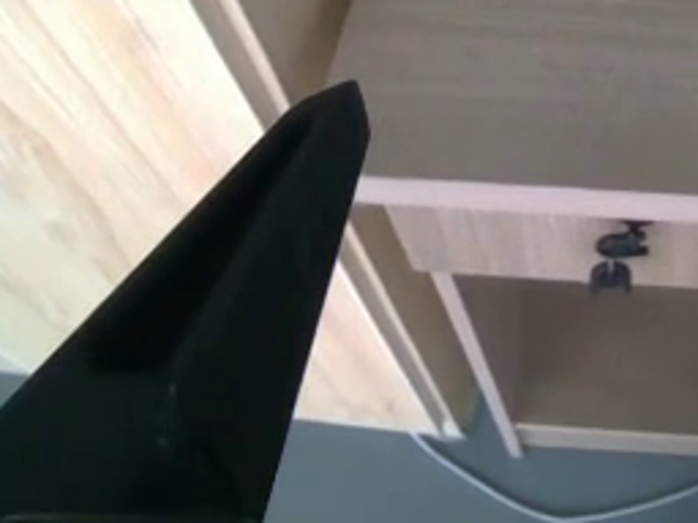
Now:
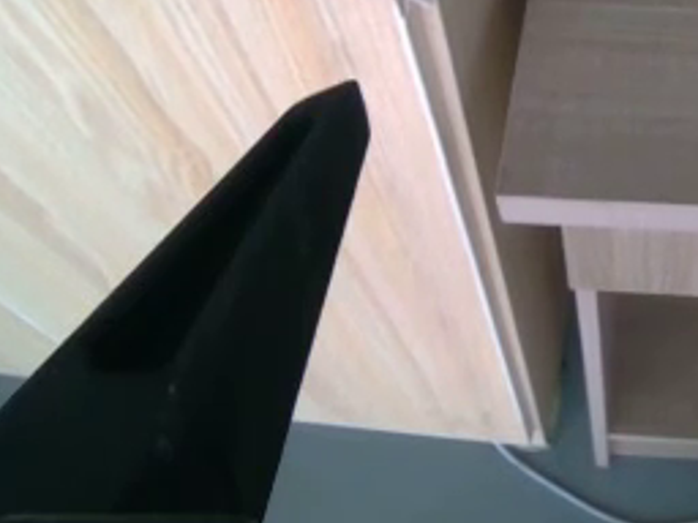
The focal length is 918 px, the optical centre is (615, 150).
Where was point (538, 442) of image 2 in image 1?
[451, 432]
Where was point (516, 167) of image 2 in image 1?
hidden
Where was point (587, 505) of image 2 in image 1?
[503, 496]
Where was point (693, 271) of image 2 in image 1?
[525, 251]
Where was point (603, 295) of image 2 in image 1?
[463, 279]
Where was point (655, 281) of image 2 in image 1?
[493, 263]
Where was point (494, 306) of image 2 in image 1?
[364, 290]
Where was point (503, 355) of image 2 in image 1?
[385, 341]
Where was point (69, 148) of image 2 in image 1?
out of view
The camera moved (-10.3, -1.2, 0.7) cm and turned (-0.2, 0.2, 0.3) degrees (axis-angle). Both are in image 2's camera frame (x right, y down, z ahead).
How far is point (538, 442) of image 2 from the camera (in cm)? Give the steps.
In image 1: (451, 432)
Lens distortion: small
Corrected for the turn = (451, 432) rotated by (0.2, -0.2, -0.3) degrees = (449, 430)
Shift in x = 449 − 538 = -89 px
Pixels from centre = 449 − 615 = -166 px
Depth = (focal length × move right − pixels from centre × move ahead) / shift = (918 × (-10.3) − (-166) × 0.7) / (-89) = (-9455.4 − (-116.2)) / (-89) = -9339.2 / (-89) = 104.9 cm
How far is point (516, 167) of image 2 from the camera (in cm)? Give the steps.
In image 1: hidden, so can't triangulate
Depth ≈ 47.0 cm
